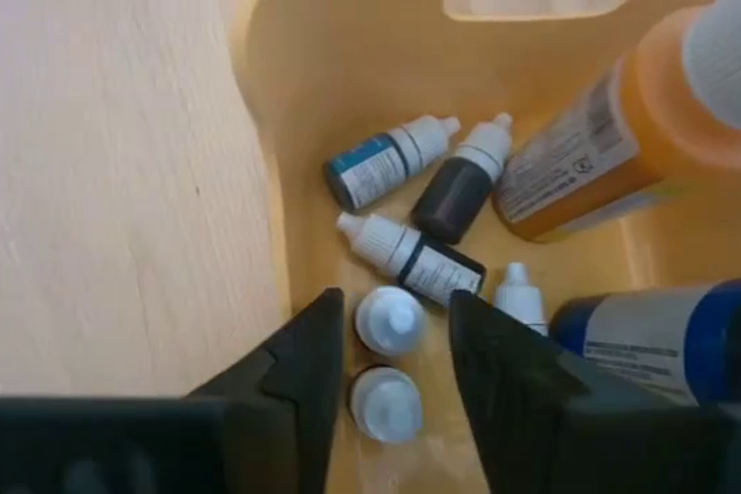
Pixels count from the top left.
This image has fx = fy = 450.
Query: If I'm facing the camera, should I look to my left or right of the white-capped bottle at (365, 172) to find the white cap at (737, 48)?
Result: Left.
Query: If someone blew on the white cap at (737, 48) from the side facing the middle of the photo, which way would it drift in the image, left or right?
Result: Right.
